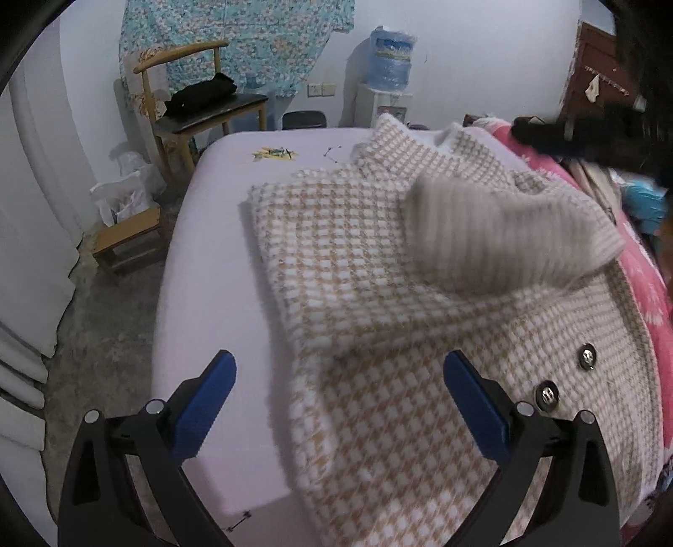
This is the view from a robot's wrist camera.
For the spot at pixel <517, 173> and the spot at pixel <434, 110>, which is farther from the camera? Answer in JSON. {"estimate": "spot at pixel <434, 110>"}
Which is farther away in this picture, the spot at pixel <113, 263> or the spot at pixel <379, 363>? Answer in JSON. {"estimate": "spot at pixel <113, 263>"}
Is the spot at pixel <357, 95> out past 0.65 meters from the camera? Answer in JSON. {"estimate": true}
